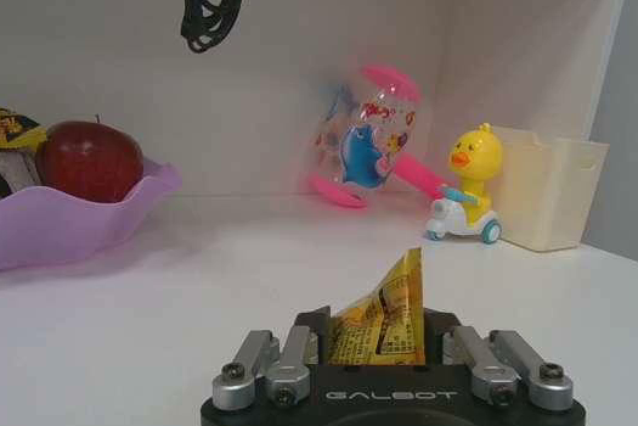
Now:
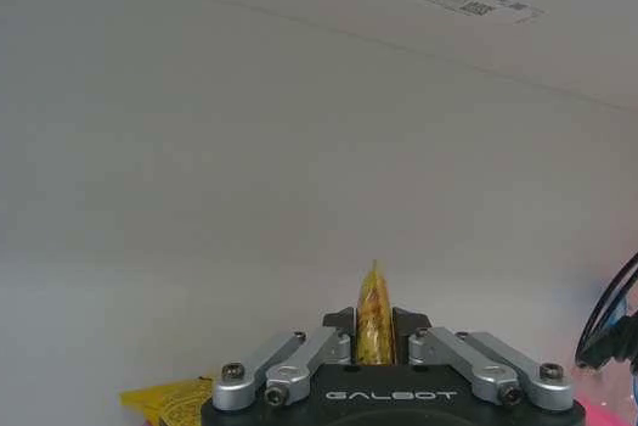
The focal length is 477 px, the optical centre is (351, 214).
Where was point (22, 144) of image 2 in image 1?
out of view
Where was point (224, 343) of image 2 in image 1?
out of view
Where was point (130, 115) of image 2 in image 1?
out of view
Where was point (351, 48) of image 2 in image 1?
out of view
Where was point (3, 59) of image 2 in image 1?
out of view
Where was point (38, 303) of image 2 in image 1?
out of view
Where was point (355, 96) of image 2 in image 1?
out of view
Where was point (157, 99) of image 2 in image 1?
out of view
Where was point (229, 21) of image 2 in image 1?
out of view
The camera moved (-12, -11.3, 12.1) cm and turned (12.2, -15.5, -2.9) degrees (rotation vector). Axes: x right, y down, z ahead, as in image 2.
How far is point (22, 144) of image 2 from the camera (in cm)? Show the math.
In image 1: out of view, so can't triangulate
Estimated depth ≈ 30.0 cm
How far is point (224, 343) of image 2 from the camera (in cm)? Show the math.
In image 1: out of view, so can't triangulate
Estimated depth ≈ 37.4 cm
